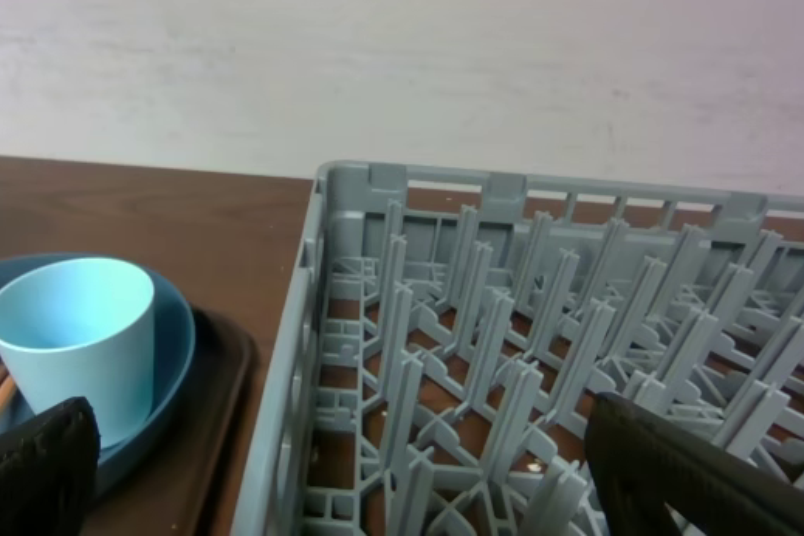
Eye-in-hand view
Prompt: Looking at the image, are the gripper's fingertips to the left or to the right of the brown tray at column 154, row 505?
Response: right

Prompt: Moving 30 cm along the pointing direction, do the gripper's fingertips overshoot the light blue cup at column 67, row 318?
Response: yes

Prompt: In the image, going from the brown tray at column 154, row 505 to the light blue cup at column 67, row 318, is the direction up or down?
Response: up

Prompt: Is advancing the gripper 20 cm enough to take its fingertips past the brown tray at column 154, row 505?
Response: yes

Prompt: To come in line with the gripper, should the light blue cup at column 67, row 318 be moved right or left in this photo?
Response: right

